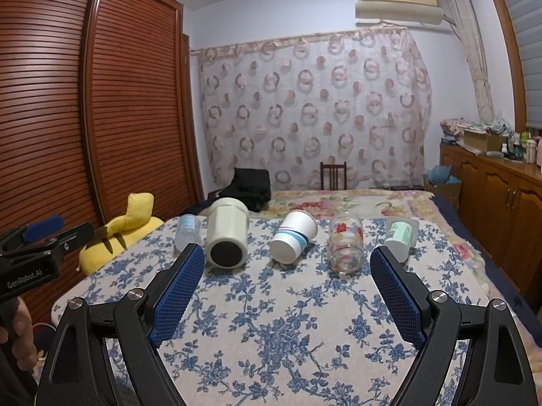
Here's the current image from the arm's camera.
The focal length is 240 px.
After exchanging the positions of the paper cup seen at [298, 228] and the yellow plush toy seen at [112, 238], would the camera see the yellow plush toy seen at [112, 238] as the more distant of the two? no
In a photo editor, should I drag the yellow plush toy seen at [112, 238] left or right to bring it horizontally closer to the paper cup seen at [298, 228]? right
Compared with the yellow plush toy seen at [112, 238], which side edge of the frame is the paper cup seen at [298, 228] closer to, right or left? right
